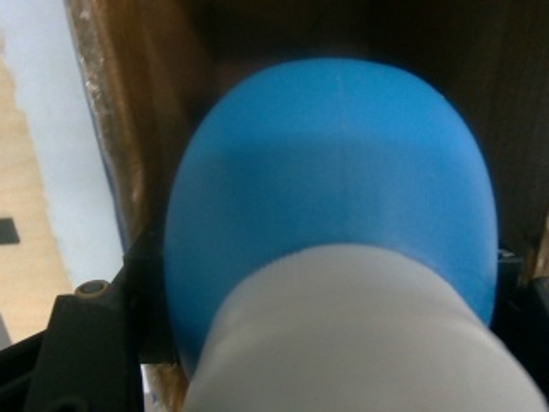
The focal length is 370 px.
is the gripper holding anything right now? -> Yes, it looks to have a blue and white plastic object between its black fingers.
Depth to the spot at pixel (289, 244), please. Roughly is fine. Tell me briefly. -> Close to 0.08 meters.
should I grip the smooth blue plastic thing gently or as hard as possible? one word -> Gently
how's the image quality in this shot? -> It's a bit soft and grainy, with dim areas in the background.
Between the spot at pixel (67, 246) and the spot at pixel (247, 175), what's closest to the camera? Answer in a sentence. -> The spot at pixel (247, 175) is closest.
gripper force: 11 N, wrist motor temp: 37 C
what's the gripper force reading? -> The gripper force reads 11 N.
